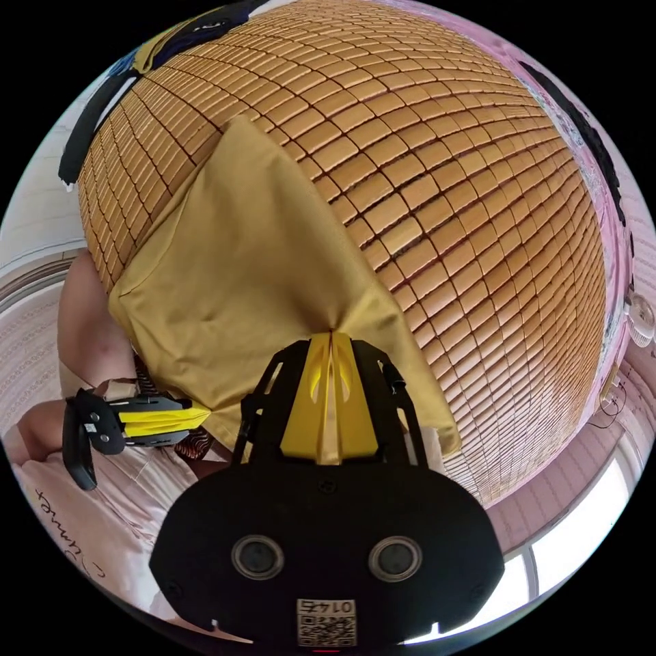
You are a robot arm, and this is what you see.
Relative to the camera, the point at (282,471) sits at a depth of 0.047 metres.
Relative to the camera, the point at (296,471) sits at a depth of 0.048 metres.
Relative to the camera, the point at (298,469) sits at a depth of 0.048 metres.
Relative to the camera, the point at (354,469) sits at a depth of 0.048 metres.
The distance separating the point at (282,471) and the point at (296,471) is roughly 0.004 metres.
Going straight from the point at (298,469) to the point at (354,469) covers 0.016 metres.
